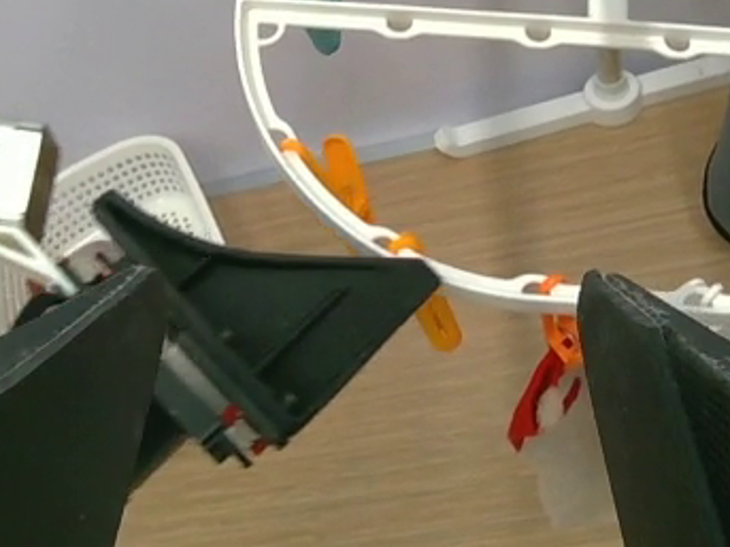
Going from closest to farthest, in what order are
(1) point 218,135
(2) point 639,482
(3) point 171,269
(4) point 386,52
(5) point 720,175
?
(2) point 639,482
(3) point 171,269
(5) point 720,175
(4) point 386,52
(1) point 218,135

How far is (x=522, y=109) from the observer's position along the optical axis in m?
0.864

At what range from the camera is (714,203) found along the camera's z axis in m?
0.705

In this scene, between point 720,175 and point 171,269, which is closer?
point 171,269

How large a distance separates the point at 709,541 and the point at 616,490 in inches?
1.50

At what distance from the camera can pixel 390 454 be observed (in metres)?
0.718

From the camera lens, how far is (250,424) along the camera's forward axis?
276 mm

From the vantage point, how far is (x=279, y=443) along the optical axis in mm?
276

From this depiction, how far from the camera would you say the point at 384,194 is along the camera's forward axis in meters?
0.879

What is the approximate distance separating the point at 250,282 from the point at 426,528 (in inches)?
17.37

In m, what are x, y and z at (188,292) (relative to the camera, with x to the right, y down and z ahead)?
(-0.059, 0.006, 0.281)

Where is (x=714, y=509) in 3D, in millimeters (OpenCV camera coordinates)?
(39, 26, 95)

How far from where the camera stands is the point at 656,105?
32.73 inches

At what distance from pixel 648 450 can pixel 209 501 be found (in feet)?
2.210

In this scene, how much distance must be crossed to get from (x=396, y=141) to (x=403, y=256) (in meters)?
0.623

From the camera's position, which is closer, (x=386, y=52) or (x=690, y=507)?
(x=690, y=507)

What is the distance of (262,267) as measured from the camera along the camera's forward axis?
289 millimetres

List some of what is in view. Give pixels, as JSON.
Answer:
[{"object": "red sock", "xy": [541, 401]}]
